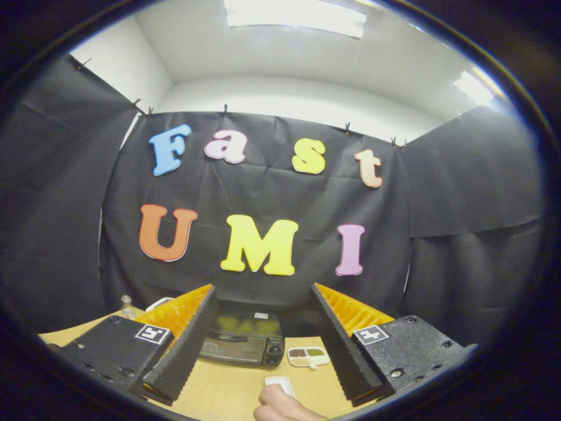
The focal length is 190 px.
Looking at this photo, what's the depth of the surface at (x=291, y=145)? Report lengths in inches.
40.5
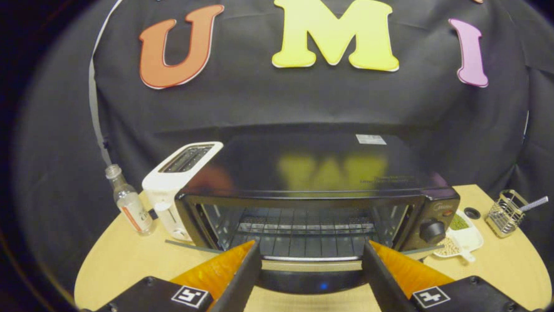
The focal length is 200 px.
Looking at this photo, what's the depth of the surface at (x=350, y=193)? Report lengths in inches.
7.5
